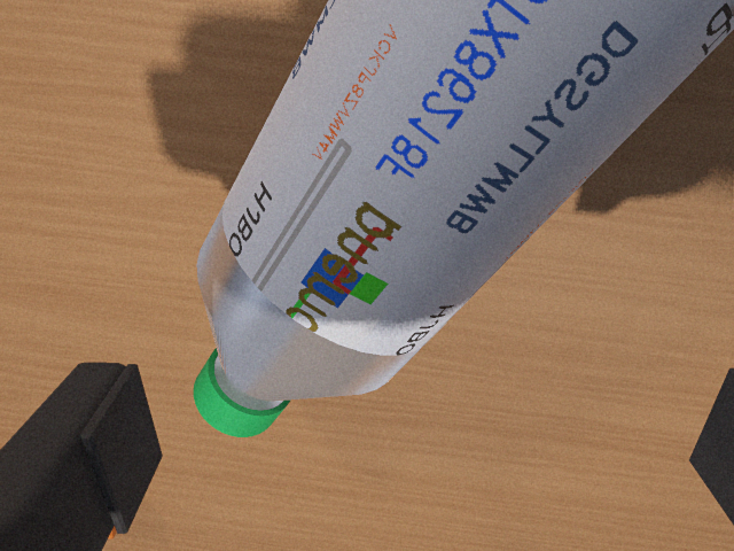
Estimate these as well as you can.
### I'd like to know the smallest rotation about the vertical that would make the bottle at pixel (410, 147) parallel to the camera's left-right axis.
58 deg

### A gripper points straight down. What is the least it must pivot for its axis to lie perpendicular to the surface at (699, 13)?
32 deg

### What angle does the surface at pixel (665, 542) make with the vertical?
90 deg

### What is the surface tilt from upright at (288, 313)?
75 deg

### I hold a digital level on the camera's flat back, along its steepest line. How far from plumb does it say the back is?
56 deg

